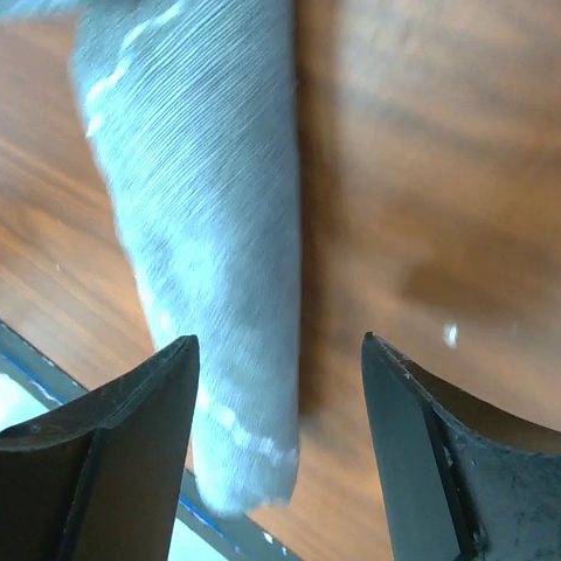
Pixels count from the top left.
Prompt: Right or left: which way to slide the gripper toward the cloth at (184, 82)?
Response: left

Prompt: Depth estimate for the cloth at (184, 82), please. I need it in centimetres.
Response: 11.8

